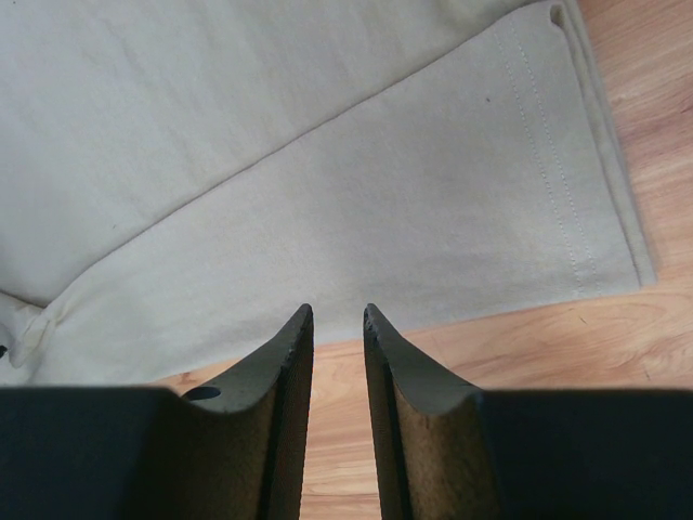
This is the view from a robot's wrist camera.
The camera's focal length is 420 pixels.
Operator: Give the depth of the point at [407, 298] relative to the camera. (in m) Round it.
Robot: ~0.23 m
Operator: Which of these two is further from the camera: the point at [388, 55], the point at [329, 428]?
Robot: the point at [329, 428]
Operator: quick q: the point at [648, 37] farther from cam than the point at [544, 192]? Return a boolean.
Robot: false
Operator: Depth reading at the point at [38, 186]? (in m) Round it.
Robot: ~0.31 m
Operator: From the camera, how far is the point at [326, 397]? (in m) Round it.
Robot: ~0.29 m
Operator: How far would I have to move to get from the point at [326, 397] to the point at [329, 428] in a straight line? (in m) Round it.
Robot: ~0.03 m
